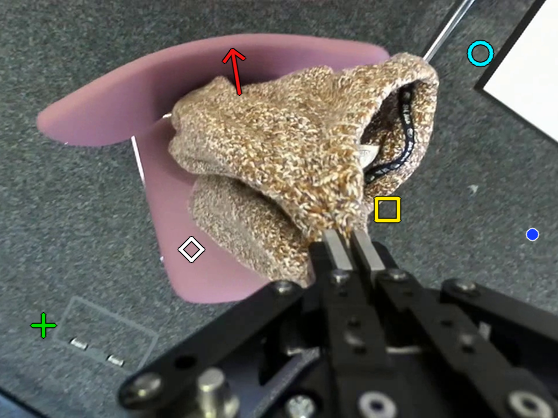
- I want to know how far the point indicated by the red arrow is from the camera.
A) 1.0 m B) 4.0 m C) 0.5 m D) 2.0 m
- C)
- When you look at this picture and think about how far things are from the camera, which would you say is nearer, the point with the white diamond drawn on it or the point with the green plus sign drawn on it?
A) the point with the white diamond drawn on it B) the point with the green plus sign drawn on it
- A)
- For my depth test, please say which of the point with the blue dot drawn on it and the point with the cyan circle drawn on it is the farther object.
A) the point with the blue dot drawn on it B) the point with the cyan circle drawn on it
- A)
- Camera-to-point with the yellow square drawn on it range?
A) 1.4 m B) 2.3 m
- A)
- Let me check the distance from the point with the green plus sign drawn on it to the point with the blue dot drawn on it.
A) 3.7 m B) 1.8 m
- B)
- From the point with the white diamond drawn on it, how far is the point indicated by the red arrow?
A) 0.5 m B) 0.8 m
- A)
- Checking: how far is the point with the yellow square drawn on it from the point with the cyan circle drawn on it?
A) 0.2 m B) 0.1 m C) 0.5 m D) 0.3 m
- C)
